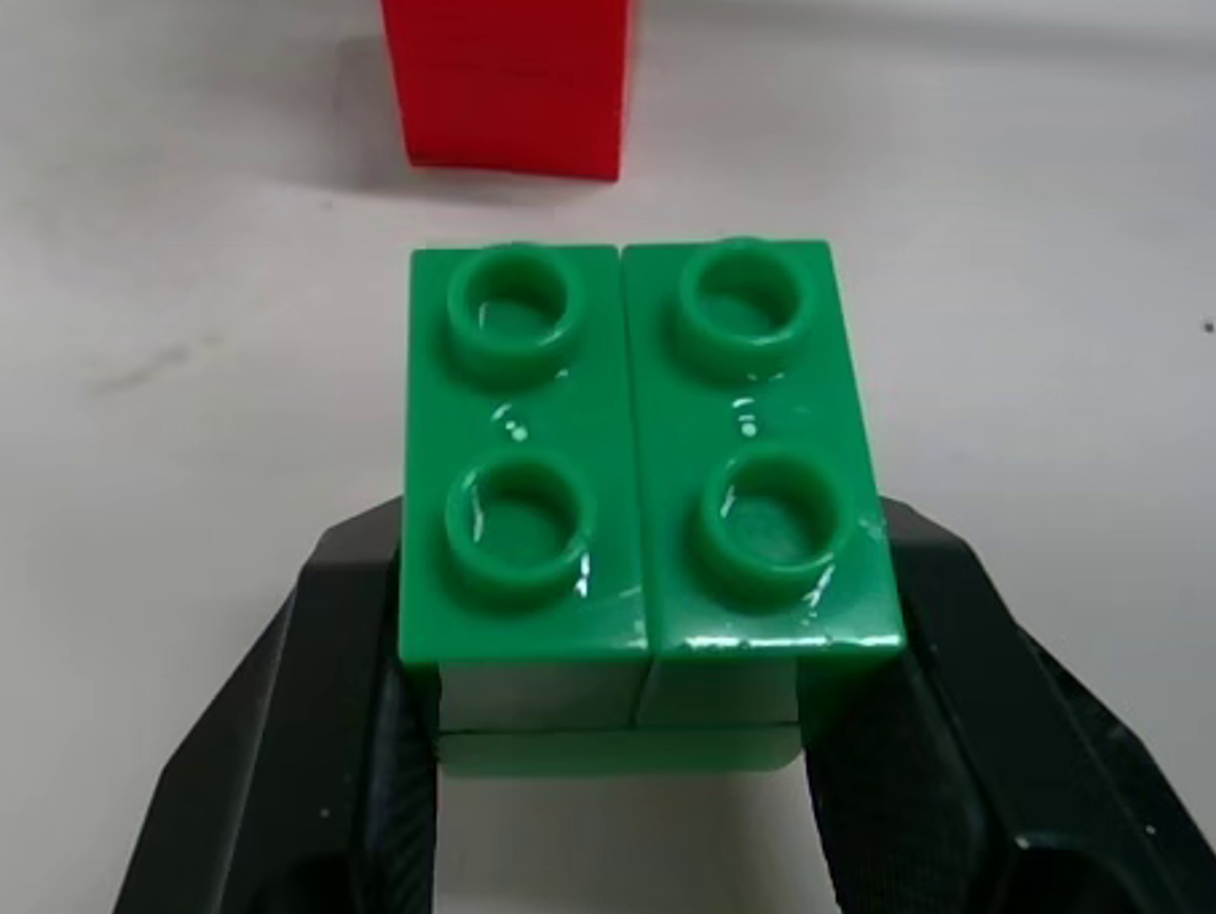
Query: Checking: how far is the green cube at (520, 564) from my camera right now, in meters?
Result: Approx. 0.073 meters.
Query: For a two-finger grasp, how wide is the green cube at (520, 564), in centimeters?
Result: Approx. 1.6 centimeters.
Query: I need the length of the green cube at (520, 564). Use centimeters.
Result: Approx. 3.7 centimeters.
